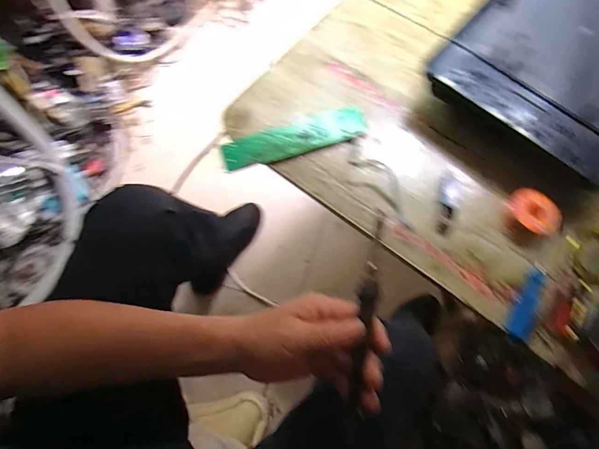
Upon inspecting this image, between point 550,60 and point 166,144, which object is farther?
point 166,144

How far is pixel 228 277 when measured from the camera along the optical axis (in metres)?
0.96

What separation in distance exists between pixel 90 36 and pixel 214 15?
36.7 cm

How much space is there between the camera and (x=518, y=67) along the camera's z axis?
47.0cm

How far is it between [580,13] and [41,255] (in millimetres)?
1233

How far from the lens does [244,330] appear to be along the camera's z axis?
1.120 feet

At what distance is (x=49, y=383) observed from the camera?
354 millimetres

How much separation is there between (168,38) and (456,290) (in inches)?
45.18

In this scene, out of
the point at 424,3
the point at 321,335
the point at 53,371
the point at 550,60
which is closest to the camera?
the point at 321,335

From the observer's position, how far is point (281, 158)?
1.650 feet

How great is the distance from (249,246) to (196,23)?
0.75 metres

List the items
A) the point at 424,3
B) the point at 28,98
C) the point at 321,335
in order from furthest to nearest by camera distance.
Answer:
the point at 28,98
the point at 424,3
the point at 321,335

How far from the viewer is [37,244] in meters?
0.98

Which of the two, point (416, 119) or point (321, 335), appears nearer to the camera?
point (321, 335)

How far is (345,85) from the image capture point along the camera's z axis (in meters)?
0.54

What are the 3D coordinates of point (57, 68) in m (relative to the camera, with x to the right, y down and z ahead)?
(-0.644, -0.420, 1.031)

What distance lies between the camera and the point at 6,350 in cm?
33.6

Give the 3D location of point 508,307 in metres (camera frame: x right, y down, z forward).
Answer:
(0.257, 0.102, 0.416)

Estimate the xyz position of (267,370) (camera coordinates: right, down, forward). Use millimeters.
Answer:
(-29, 140, 348)

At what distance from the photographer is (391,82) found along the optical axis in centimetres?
55.1

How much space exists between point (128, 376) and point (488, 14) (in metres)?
0.64

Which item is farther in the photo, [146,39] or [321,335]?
[146,39]

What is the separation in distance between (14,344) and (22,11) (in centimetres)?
97.8
